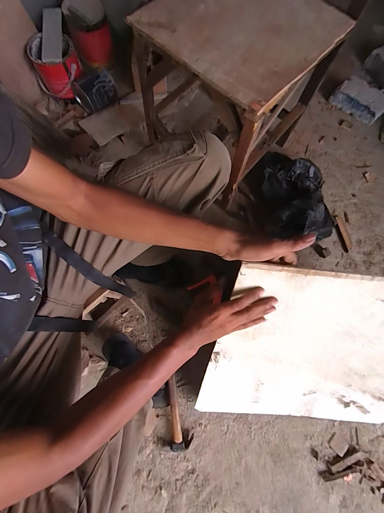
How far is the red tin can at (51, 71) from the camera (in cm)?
86.1
